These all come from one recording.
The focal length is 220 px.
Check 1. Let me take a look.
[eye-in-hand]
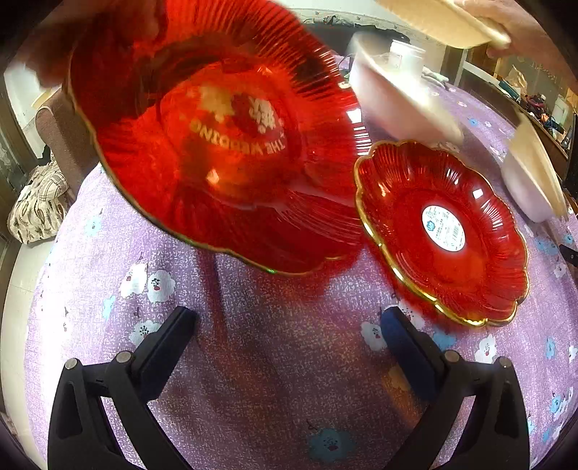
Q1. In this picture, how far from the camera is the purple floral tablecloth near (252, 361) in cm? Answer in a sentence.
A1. Looking through the camera, the purple floral tablecloth near (252, 361) is about 9.5 cm away.

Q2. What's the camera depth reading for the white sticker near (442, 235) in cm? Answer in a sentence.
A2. From where the picture was taken, the white sticker near (442, 235) is about 13.6 cm away.

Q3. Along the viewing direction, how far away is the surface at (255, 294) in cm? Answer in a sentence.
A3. From where the picture was taken, the surface at (255, 294) is about 11.4 cm away.

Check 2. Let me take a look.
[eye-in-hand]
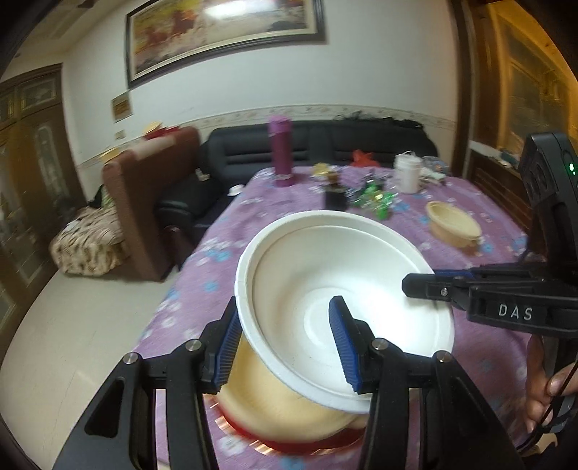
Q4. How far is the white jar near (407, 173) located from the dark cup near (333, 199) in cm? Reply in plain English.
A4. Straight-line distance, the white jar near (407, 173) to the dark cup near (333, 199): 26.5 cm.

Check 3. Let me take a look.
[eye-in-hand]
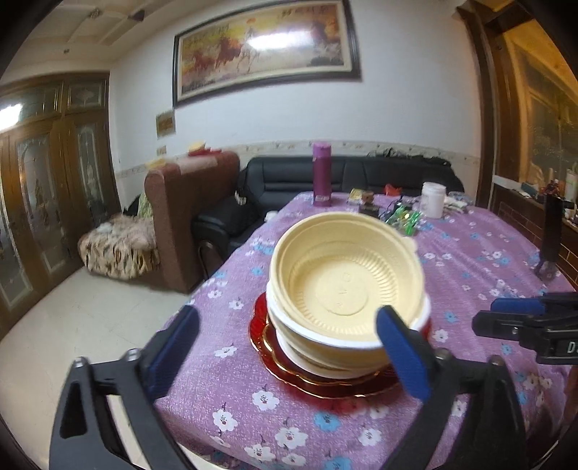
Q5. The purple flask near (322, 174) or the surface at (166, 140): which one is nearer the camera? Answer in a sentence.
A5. Comparing the purple flask near (322, 174) and the surface at (166, 140), the smaller distance from the camera belongs to the purple flask near (322, 174).

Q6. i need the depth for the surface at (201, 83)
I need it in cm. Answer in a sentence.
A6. As far as I can tell, the surface at (201, 83) is 168.4 cm from the camera.

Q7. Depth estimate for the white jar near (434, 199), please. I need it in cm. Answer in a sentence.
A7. The range from the camera to the white jar near (434, 199) is 59.1 cm.

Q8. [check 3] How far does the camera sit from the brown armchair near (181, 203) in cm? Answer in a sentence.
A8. As far as I can tell, the brown armchair near (181, 203) is 129.0 cm from the camera.

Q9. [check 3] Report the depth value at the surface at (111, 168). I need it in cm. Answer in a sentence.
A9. Measured from the camera, the surface at (111, 168) is 227.1 cm away.

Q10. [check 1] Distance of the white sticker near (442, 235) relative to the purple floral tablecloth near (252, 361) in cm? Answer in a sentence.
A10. The white sticker near (442, 235) lies at a distance from the purple floral tablecloth near (252, 361) of about 15.2 cm.

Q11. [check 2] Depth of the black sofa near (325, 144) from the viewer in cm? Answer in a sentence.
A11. The black sofa near (325, 144) appears at a camera distance of 145.0 cm.

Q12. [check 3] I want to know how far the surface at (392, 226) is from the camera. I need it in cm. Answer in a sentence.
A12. As far as I can tell, the surface at (392, 226) is 55.1 cm from the camera.

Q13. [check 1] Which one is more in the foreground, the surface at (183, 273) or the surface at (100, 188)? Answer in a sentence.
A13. Comparing the surface at (183, 273) with the surface at (100, 188), the nearer to the camera is the surface at (183, 273).

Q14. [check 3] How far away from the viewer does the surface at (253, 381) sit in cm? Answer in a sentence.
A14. Measured from the camera, the surface at (253, 381) is 19.4 cm away.

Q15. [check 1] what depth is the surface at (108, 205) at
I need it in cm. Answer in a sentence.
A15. From where the picture was taken, the surface at (108, 205) is about 14.5 cm away.

